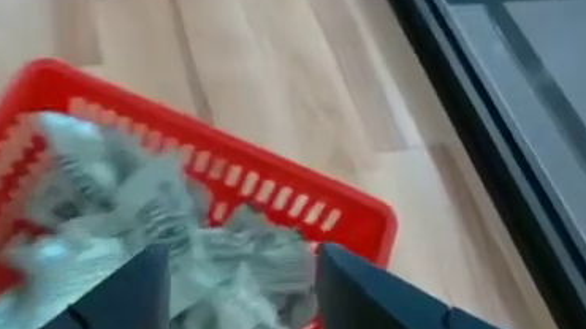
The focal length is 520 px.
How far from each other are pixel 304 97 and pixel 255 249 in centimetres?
11.9

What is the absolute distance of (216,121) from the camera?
26.5 cm

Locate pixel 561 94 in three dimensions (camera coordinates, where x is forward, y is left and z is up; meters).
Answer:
(1.661, -0.770, 0.203)

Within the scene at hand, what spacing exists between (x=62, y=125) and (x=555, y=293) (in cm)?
23.0

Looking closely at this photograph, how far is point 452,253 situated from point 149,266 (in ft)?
0.664

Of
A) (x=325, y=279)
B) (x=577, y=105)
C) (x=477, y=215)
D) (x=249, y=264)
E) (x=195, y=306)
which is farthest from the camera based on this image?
(x=577, y=105)

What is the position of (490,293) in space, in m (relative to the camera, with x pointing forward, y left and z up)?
(0.256, -0.090, -0.061)

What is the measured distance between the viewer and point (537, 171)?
278 mm

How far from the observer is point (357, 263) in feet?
0.317

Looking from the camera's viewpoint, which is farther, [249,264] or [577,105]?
[577,105]

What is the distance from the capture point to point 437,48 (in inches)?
12.41

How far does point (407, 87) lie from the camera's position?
0.312 m

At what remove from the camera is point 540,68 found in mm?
1697

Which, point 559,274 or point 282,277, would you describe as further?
point 559,274

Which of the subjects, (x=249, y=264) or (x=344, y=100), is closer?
(x=249, y=264)

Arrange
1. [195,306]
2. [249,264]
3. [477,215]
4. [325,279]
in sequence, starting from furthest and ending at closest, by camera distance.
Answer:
[477,215] > [249,264] > [195,306] > [325,279]

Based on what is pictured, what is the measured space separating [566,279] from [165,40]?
23.1 centimetres

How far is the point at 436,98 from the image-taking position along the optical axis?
0.313 meters

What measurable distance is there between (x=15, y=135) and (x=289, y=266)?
4.56 inches

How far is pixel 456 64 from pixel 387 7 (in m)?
0.065

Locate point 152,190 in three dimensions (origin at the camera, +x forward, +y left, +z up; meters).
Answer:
(0.184, 0.052, -0.010)

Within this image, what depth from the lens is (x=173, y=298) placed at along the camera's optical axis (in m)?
0.165

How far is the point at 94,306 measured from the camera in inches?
2.80
